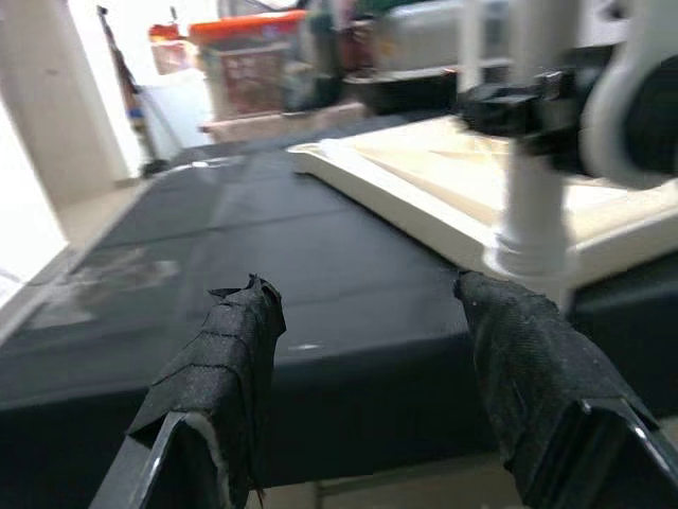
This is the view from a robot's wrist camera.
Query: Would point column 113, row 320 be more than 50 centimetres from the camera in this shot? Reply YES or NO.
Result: NO
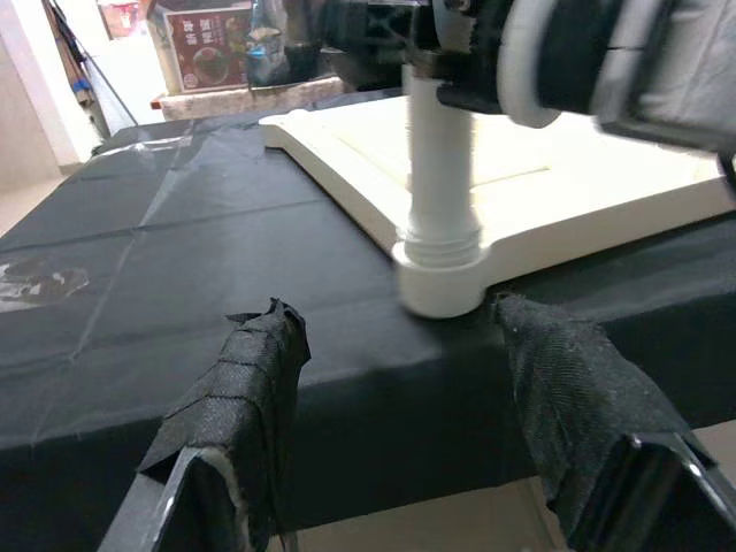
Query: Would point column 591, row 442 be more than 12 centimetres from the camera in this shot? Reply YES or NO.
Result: NO
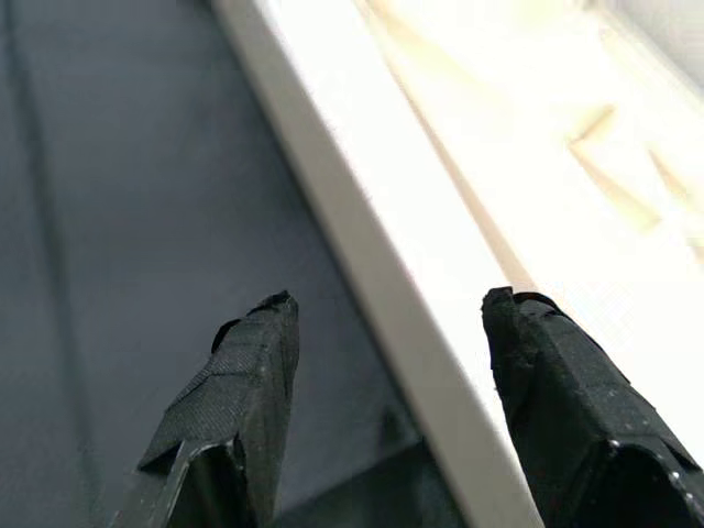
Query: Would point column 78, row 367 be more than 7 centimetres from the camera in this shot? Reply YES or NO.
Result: YES
